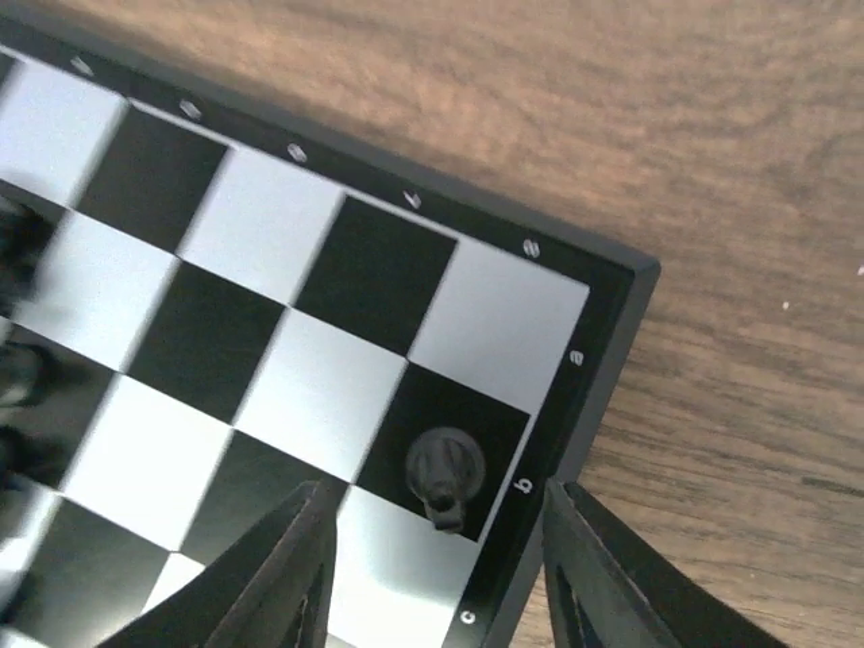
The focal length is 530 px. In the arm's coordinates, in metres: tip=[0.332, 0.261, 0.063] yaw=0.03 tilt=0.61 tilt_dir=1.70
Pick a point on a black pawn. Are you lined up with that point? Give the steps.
Black pawn: pixel (436, 471)
Spot straight below the gripper: (438, 514)
Offset right in the picture: about 0.000 m
Offset up in the picture: about 0.007 m
Picture right, in the arm's axes = (cos(yaw), sin(yaw)) = (cos(0.03), sin(0.03)) = (1.000, 0.030)
Picture up, in the arm's axes = (-sin(yaw), cos(yaw)) = (-0.030, 1.000)
Move = offset right * picture right + offset up * picture up = 0.000 * (1.000, 0.030) + 0.007 * (-0.030, 1.000) = (0.000, 0.007) m
Goal = tip + move = (0.332, 0.261) + (0.000, 0.007) = (0.332, 0.268) m
Distance to move = sqrt(0.000^2 + 0.007^2) = 0.007 m
Lined up (within 0.02 m)? 0.007 < 0.02, so yes
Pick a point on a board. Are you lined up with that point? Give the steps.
Board: pixel (272, 300)
Spot straight below the gripper: (438, 514)
Offset right in the picture: about -0.042 m
Offset up in the picture: about 0.044 m
Picture right, in the arm's axes = (cos(yaw), sin(yaw)) = (cos(0.03), sin(0.03)) = (1.000, 0.030)
Picture up, in the arm's axes = (-sin(yaw), cos(yaw)) = (-0.030, 1.000)
Move = offset right * picture right + offset up * picture up = -0.042 * (1.000, 0.030) + 0.044 * (-0.030, 1.000) = (-0.043, 0.043) m
Goal = tip + move = (0.332, 0.261) + (-0.043, 0.043) = (0.289, 0.304) m
Distance to move = sqrt((-0.043)^2 + 0.043^2) = 0.061 m
Lined up (within 0.02 m)? 0.061 >= 0.02, so no
